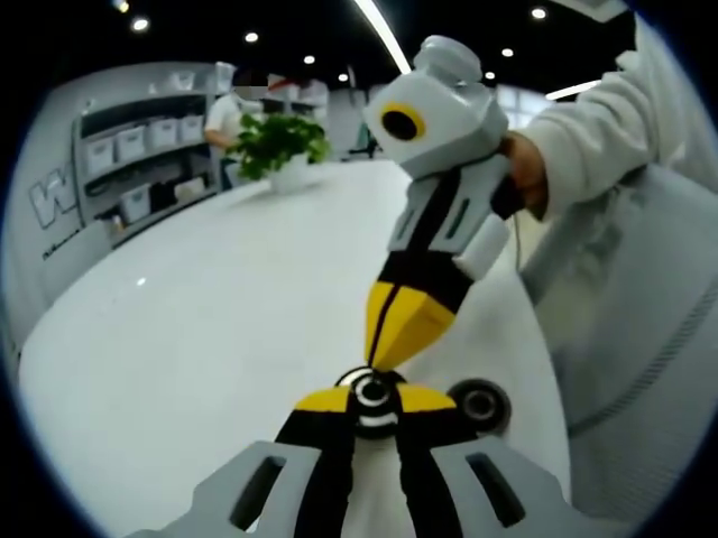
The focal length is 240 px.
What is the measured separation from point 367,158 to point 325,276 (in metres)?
1.870

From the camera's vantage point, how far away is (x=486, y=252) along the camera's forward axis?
10.0 centimetres

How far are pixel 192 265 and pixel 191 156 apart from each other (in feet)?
8.929

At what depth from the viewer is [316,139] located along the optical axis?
645 millimetres

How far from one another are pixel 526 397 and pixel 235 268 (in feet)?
1.161

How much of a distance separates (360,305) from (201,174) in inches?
118.25

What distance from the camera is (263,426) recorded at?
11.7cm

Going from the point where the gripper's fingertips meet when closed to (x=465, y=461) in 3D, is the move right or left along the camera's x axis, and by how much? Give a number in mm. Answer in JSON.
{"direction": "right", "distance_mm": 23}

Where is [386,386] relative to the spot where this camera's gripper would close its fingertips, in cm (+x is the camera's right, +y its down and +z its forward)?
(0.7, 0.2, 0.5)

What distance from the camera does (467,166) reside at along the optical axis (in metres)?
0.121

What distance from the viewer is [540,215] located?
160mm

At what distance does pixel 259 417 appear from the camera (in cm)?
12.2

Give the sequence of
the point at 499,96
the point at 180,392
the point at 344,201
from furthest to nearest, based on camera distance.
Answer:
the point at 499,96
the point at 344,201
the point at 180,392

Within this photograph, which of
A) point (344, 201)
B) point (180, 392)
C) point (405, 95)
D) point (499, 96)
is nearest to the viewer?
point (405, 95)

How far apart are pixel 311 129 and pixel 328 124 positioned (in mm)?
4568

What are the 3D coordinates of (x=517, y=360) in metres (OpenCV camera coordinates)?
(0.115, 0.065, 0.148)

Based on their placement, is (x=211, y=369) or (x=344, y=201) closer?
(x=211, y=369)

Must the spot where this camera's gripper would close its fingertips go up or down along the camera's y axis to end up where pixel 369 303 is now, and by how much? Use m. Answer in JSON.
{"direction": "up", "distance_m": 0.042}

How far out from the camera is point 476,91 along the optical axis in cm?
9.4

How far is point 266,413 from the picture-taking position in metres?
0.126

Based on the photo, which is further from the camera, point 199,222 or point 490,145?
point 199,222

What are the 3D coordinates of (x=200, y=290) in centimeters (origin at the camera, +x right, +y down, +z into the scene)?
(-21.5, 2.0, 25.2)

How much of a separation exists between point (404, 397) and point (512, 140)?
6.39 inches

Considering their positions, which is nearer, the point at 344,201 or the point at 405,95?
the point at 405,95

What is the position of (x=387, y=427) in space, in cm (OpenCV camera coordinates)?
(1.0, 7.8, 10.5)

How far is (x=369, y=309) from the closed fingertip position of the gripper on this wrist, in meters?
0.045

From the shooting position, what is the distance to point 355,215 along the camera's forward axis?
1.492ft
